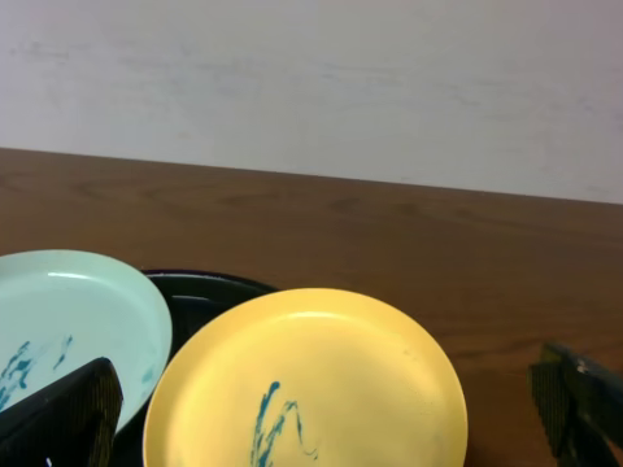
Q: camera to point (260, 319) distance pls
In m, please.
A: Roughly 0.306 meters.
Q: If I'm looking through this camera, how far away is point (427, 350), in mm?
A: I'd estimate 268 millimeters.
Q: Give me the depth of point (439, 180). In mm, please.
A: Its depth is about 638 millimeters.
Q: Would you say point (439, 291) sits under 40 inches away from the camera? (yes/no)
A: yes
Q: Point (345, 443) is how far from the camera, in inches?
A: 9.5 inches.
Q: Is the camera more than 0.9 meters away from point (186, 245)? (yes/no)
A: no
